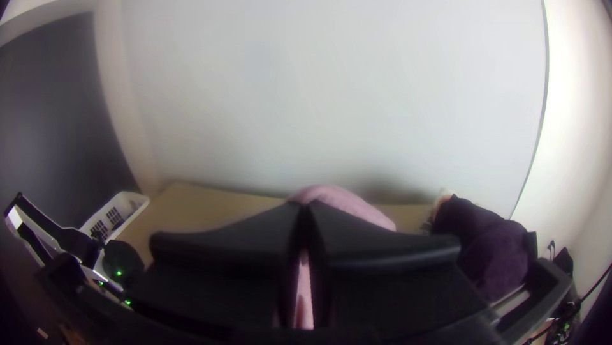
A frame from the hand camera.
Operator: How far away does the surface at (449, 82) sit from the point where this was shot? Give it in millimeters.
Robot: 510 mm
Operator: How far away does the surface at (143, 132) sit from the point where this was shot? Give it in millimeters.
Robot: 1058 mm
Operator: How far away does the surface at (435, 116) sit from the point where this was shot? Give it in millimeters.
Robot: 568 mm
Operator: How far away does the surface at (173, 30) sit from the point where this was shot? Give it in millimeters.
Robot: 699 mm
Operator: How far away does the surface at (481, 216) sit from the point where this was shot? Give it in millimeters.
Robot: 282 mm
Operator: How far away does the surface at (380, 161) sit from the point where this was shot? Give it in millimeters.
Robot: 686 mm
